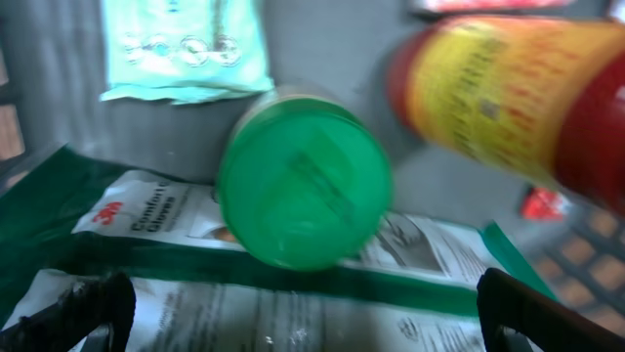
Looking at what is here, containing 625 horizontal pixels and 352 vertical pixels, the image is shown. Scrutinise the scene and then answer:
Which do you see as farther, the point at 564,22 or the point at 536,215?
the point at 536,215

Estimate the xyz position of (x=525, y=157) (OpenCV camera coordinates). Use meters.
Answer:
(0.066, -0.006, 0.098)

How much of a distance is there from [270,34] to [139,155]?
0.345 ft

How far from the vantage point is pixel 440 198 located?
218mm

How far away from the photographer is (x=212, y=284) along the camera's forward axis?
13.8cm

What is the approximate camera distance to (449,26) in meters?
0.141

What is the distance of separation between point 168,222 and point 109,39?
9.1cm

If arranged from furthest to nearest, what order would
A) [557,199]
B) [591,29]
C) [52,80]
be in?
1. [557,199]
2. [52,80]
3. [591,29]

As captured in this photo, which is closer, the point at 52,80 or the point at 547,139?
the point at 547,139

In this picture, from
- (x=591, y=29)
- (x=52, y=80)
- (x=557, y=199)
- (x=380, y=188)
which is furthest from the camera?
(x=557, y=199)

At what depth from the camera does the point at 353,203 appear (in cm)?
12.1

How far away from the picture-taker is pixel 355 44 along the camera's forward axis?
17.7 cm

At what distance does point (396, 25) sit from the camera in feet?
0.574

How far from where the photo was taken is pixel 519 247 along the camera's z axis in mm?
241

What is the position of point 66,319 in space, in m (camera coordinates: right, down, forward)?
(-0.055, 0.032, 0.070)

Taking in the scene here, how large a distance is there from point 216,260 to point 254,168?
0.181ft

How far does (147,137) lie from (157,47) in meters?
0.059

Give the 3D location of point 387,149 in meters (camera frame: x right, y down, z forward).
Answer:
(0.046, -0.017, 0.201)

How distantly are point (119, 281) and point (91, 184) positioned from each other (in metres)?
0.108

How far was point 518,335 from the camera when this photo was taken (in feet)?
0.262

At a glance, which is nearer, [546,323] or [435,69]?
[546,323]

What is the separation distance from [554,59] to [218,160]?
0.546ft

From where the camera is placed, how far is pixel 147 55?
0.148 m
